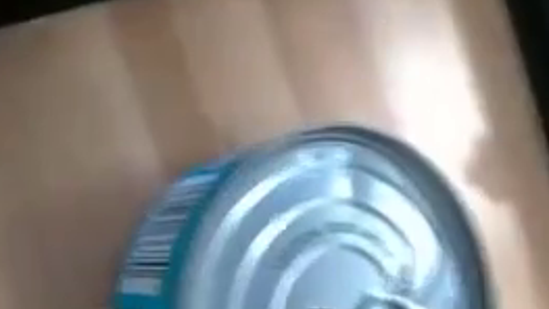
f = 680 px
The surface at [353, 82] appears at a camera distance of 200 mm.
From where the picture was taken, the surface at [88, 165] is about 147 mm away.
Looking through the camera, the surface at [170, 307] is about 120 mm away.
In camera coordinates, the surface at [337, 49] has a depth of 198 mm.
